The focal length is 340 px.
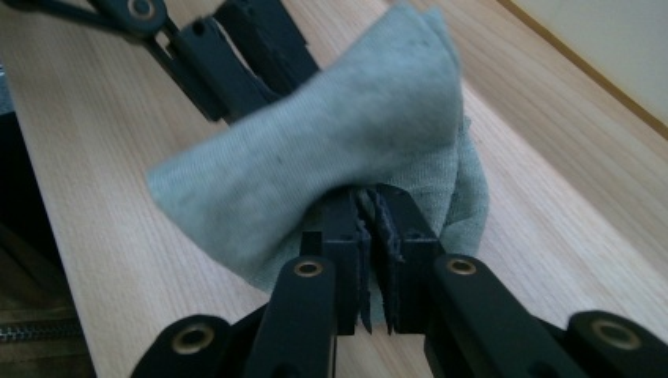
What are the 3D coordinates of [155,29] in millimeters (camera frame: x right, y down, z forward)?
(-44, -39, 83)

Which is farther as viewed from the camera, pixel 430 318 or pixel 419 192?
pixel 419 192

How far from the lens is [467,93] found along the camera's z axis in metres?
0.14

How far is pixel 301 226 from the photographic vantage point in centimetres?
8.5

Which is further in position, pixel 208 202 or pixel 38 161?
pixel 38 161

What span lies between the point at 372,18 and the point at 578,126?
0.333ft

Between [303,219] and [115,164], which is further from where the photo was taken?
[115,164]

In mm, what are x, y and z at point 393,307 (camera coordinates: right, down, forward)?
(12, 24, 68)

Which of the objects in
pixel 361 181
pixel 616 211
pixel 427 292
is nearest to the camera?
pixel 427 292

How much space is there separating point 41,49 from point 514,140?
224mm

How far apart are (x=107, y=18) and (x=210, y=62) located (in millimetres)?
25

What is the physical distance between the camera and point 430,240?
64 mm

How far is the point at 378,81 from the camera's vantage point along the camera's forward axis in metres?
0.08

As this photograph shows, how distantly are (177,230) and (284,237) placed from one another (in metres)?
0.06

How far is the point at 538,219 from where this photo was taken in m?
0.12

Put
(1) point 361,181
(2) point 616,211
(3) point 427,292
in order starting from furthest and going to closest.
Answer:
(2) point 616,211
(1) point 361,181
(3) point 427,292

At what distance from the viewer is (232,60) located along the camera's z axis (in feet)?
0.29

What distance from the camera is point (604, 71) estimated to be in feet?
0.45

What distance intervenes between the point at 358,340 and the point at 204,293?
0.182 ft

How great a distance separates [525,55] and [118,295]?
190mm

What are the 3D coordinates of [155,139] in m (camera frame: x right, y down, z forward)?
(-0.076, -0.021, 0.145)

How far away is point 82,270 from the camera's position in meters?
0.12

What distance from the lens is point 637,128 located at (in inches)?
5.27
